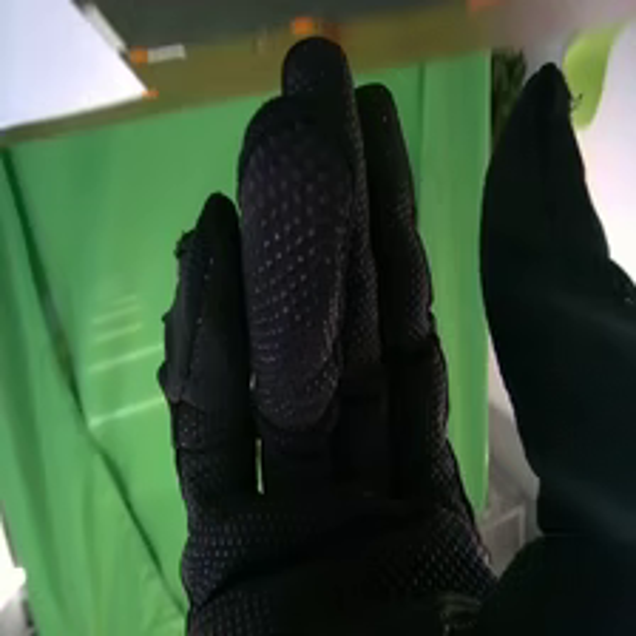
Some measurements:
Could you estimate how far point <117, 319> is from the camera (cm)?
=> About 112.5 cm.
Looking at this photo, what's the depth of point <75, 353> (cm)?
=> Depth: 111.3 cm.
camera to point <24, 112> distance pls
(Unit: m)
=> About 0.244 m from the camera.
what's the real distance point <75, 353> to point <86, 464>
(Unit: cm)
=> About 24.0 cm apart.
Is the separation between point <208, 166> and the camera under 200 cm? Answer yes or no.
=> Yes.
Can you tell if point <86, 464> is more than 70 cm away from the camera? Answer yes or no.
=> Yes.
